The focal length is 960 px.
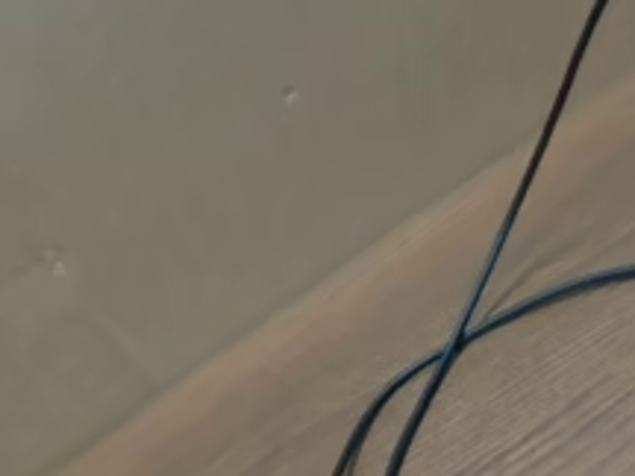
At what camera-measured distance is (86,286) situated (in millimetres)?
626

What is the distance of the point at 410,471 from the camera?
418mm

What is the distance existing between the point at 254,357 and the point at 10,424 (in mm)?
191

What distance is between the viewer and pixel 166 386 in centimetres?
65.0

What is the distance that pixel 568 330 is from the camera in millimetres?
433

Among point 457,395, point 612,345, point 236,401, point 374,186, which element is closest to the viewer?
point 612,345

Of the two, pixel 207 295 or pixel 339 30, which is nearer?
pixel 339 30

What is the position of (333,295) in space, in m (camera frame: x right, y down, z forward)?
(0.009, 0.037, 0.608)

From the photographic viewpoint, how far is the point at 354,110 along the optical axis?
606mm

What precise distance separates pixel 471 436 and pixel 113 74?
316 millimetres

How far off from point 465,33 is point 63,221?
0.280m

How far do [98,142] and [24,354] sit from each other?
15.8 centimetres

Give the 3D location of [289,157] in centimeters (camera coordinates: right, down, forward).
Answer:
(-1.9, -5.1, 61.1)

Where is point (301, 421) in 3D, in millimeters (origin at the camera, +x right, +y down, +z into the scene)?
(-9, 98, 508)

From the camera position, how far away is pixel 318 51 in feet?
1.941

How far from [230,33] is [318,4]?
56mm

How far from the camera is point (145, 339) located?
2.110ft

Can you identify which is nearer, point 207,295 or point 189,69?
point 189,69

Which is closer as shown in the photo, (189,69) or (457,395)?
(457,395)

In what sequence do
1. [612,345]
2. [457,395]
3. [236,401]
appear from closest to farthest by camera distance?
[612,345] → [457,395] → [236,401]

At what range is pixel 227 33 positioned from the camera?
58.2cm

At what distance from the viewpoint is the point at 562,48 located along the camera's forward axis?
60.7 centimetres

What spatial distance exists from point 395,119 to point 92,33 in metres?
0.194
